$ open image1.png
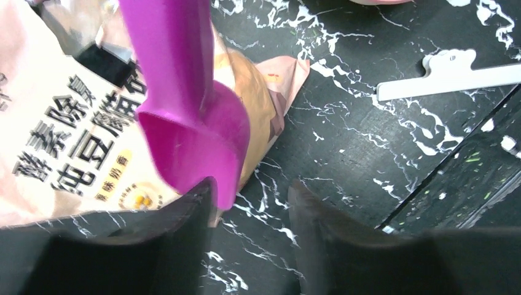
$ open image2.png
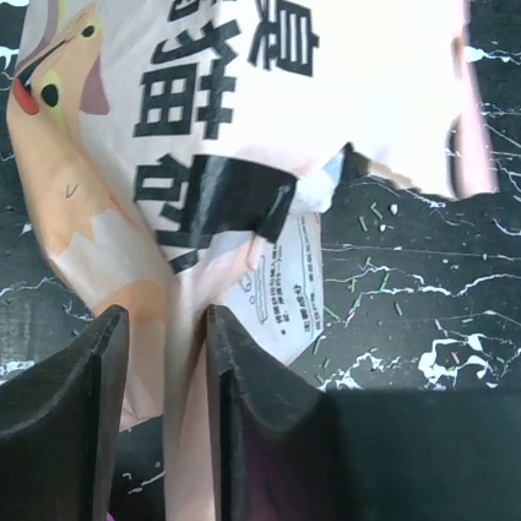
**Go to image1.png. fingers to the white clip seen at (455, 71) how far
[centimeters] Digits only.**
28.2

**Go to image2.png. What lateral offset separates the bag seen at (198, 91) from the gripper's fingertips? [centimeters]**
right 0.9

